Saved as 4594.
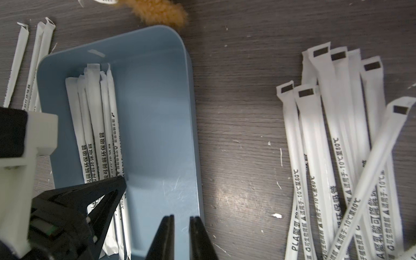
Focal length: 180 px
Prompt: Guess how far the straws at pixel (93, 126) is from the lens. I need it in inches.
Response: 8.4

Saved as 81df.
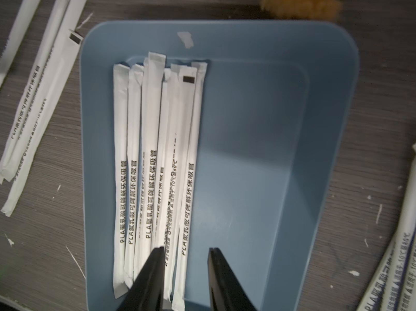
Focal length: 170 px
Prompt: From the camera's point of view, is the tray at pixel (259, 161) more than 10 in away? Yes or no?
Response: no

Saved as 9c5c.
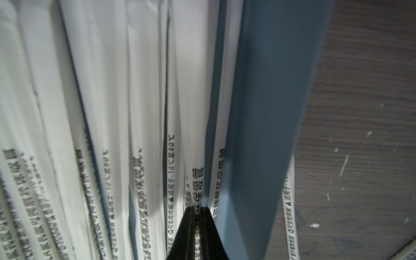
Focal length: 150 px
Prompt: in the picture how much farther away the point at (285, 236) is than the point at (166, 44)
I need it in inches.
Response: 2.4

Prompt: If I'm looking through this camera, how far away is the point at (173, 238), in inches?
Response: 2.6

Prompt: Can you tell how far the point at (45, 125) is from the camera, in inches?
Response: 2.9

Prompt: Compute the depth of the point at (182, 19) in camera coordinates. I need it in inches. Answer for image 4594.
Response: 5.8

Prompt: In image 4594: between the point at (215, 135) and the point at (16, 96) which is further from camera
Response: point at (16, 96)

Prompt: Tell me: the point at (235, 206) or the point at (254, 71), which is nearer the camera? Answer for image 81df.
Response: point at (254, 71)

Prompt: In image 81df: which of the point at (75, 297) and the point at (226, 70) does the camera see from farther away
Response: point at (75, 297)

